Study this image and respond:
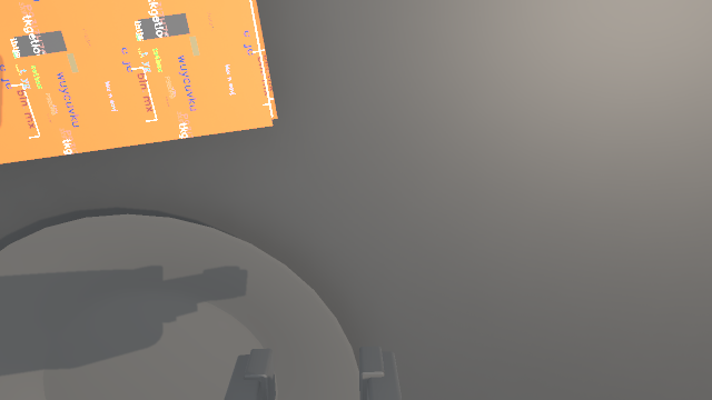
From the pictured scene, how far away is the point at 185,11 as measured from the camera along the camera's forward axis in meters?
0.216

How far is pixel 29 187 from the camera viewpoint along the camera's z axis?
259 millimetres

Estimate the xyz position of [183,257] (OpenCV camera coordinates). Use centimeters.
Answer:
(-9.0, 3.0, 26.1)

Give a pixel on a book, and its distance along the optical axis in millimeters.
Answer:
(128, 73), 223 millimeters

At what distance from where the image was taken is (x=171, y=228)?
0.821 feet

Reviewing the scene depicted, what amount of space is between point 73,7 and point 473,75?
183mm

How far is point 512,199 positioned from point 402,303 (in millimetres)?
85

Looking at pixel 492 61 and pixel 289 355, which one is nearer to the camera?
pixel 492 61

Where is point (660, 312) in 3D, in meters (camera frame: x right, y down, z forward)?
(0.181, 0.067, 0.299)

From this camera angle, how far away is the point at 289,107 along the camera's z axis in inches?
9.93

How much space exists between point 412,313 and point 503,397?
0.085 meters

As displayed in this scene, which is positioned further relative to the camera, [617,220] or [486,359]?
[486,359]

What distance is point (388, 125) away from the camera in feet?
0.843

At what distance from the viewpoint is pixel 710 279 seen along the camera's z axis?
11.55 inches

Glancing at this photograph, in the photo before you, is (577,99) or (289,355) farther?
(289,355)

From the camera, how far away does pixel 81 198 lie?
262mm

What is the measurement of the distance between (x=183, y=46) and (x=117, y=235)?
0.331 ft

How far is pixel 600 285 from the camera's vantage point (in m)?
0.291
